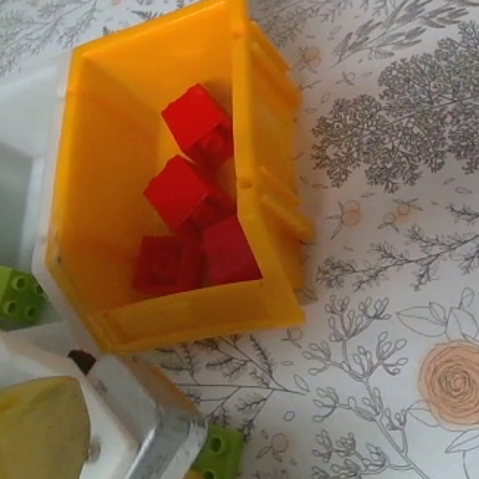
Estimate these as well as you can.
Would the light green plastic brick located at 12,295 survive a crop that discards everything to the right of the gripper?
=> Yes.
Would a small pan to the right move the orange bin located at 127,74 closer to the edge of the picture?
=> Yes.
